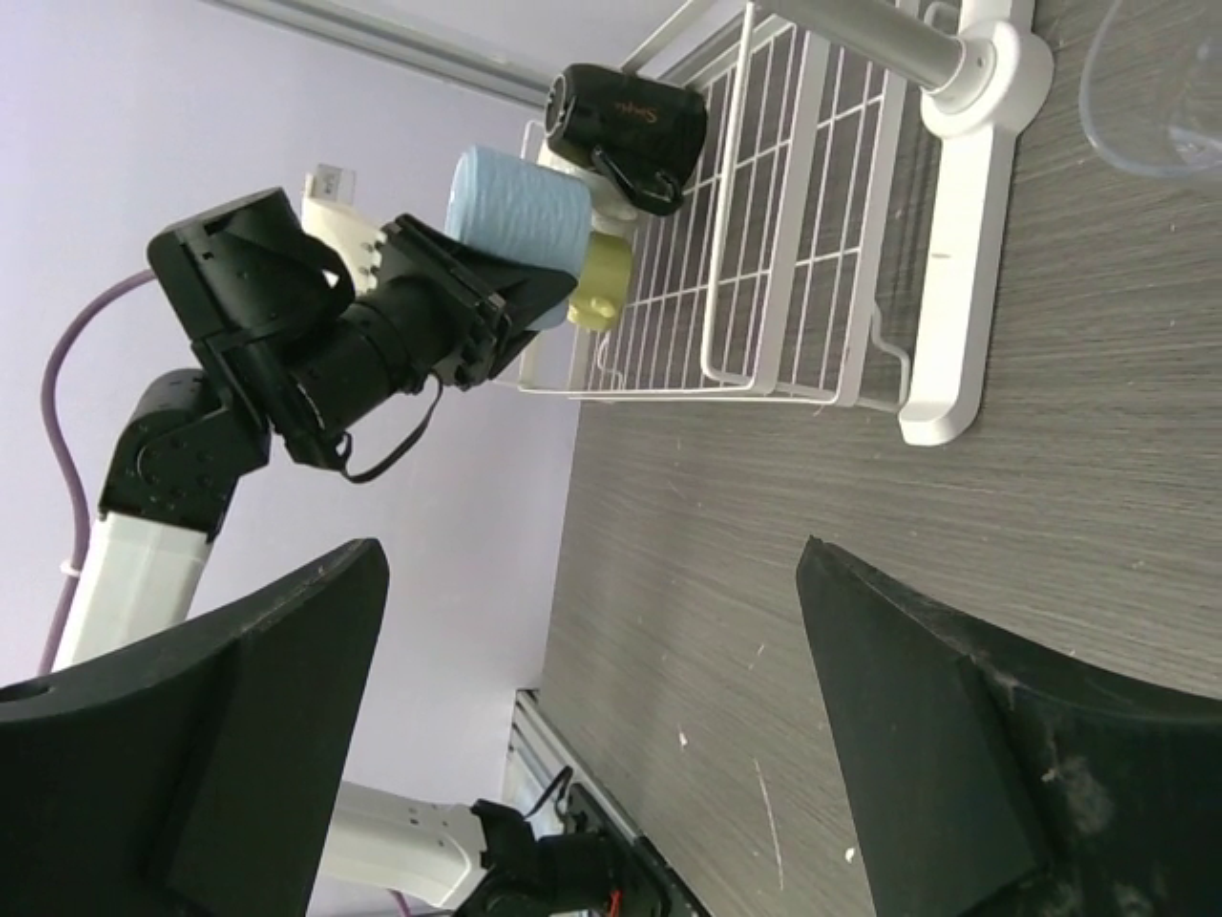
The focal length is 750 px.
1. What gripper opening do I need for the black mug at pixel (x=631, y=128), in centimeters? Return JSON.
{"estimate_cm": 7.8}
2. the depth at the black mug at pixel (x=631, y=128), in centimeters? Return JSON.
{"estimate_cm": 56.4}
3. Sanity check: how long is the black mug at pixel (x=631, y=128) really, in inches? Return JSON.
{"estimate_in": 4.9}
